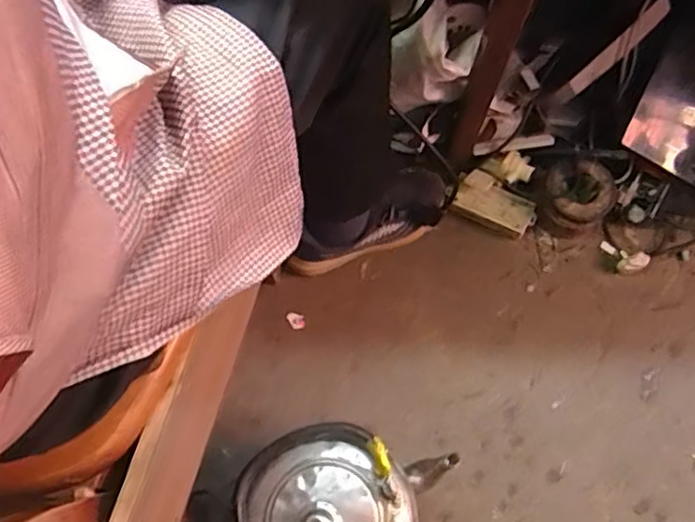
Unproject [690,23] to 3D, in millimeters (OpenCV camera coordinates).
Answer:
(536, -371, 981)

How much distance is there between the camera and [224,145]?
0.523 meters

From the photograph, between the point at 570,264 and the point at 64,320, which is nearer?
the point at 64,320

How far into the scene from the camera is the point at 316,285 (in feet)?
3.454

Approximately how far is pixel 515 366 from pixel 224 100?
669 millimetres

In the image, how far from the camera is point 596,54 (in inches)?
38.05

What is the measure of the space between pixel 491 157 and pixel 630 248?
0.283m

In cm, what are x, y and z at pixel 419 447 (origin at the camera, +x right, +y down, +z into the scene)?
(10.9, 28.1, 96.2)

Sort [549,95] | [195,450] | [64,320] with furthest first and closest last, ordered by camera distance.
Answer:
[549,95]
[195,450]
[64,320]

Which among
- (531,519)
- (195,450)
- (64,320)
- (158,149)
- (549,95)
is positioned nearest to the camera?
(64,320)

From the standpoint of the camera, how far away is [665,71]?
1.022 m

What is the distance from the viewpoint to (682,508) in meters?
0.929

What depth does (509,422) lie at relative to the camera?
0.974 meters

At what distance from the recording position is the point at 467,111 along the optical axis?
3.012 ft

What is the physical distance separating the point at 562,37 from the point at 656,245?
388 millimetres

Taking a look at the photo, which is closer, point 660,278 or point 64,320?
point 64,320

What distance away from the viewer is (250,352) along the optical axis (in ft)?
3.350

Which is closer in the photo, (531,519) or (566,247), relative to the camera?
(531,519)

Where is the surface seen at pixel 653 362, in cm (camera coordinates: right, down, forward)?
(49.0, 16.3, 100.7)

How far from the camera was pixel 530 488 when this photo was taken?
93.8cm

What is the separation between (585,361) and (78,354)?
0.848 metres

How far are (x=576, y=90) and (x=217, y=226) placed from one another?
722mm

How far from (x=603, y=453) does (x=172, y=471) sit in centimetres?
64.6
